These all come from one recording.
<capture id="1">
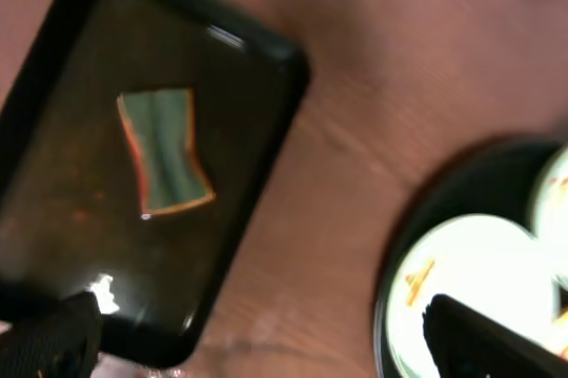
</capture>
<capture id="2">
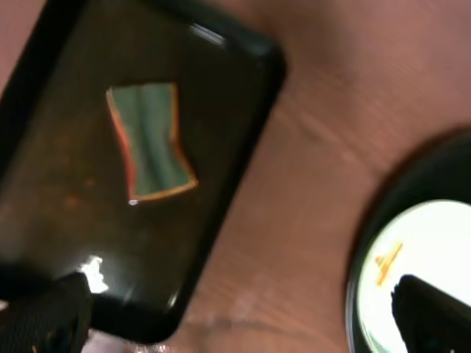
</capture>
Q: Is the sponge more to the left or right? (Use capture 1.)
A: left
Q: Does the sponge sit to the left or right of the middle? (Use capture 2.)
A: left
